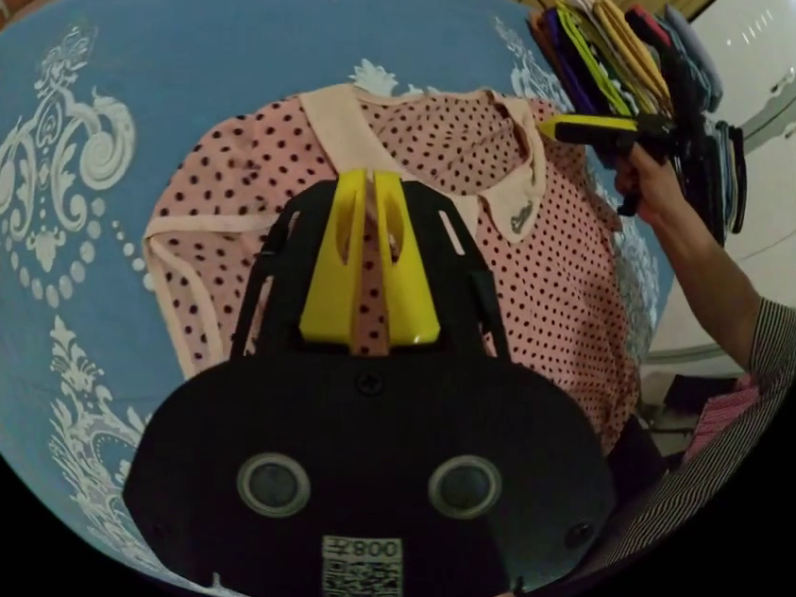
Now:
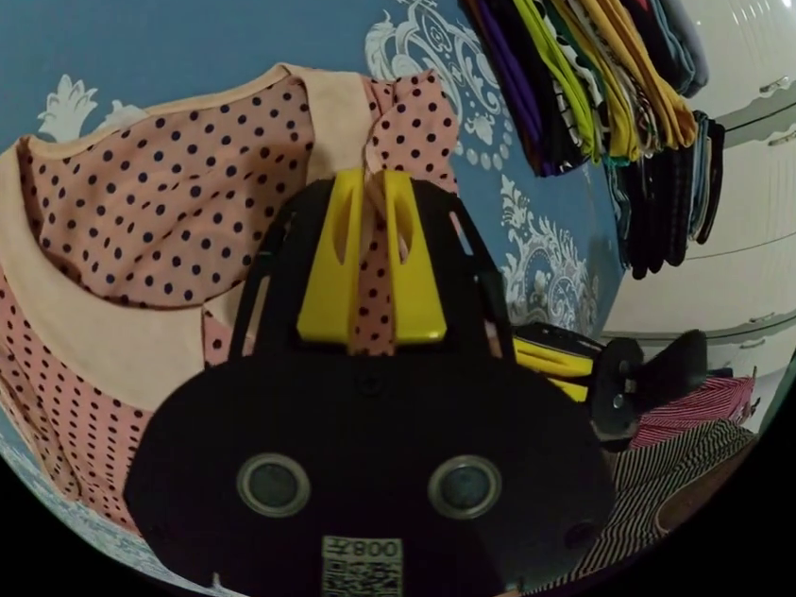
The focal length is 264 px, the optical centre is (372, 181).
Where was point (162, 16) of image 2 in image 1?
[417, 45]
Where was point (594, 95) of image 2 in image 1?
[634, 109]
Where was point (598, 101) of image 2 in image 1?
[636, 113]
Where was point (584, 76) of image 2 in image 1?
[626, 98]
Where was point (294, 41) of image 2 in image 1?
[483, 74]
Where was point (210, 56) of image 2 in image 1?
[451, 74]
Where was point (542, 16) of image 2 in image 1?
[598, 63]
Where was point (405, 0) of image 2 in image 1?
[519, 55]
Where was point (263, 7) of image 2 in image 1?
[463, 53]
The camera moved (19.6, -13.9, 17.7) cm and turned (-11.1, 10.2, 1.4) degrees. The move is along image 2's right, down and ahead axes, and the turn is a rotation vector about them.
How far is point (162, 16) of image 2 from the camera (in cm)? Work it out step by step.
In image 1: (417, 45)
Lens distortion: too large to triangulate
Depth by eye ~ 17.0 cm
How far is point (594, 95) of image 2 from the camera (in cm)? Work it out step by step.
In image 1: (634, 109)
Lens distortion: too large to triangulate
Depth by eye ~ 28.0 cm
